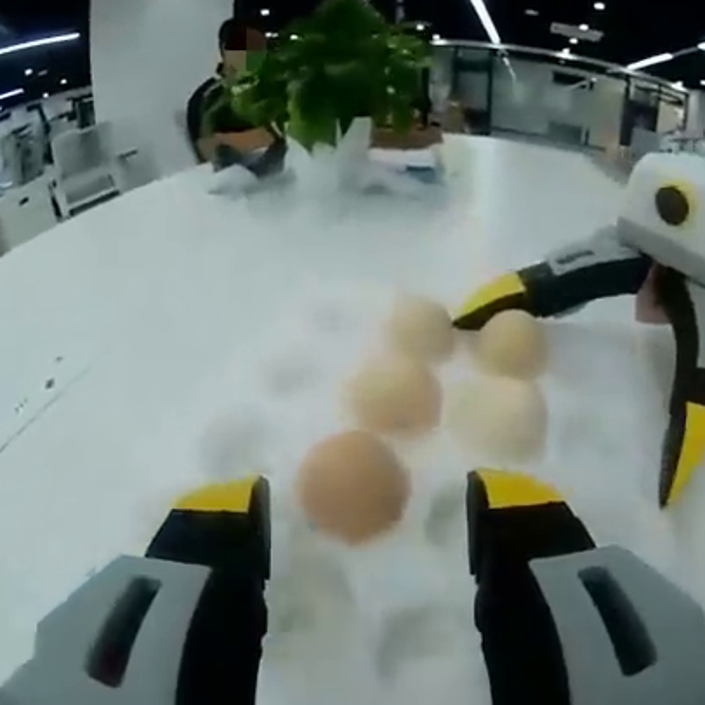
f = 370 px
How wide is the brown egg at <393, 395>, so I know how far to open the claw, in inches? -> 1.7
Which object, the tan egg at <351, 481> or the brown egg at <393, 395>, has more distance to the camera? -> brown egg
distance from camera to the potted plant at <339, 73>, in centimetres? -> 42.6
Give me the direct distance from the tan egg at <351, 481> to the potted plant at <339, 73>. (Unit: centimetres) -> 48.4
